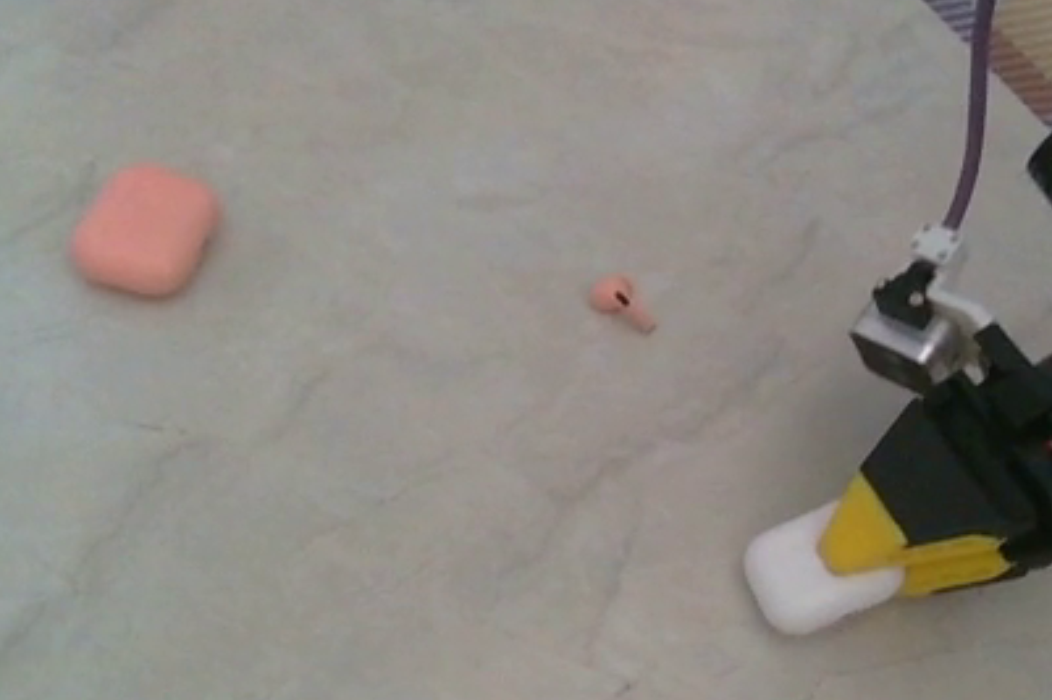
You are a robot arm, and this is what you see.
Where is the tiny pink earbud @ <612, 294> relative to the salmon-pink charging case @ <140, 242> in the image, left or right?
right
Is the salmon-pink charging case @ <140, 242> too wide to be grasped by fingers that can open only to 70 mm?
nope
